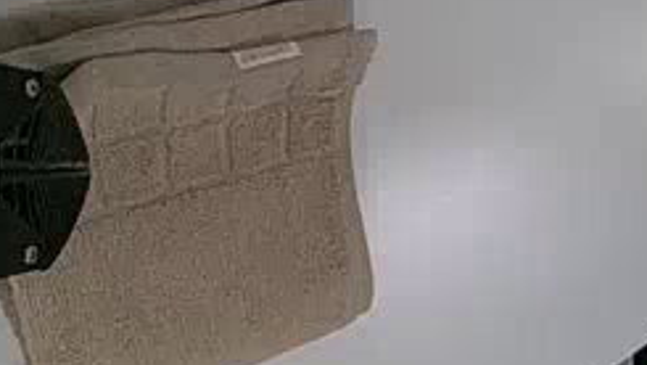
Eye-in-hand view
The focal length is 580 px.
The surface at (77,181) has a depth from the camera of 19 centimeters.
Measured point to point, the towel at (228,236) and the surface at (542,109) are 24 centimeters apart.
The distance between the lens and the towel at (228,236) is 27 centimeters.
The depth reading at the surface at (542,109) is 40 centimeters.
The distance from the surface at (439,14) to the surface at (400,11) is 3 centimeters.
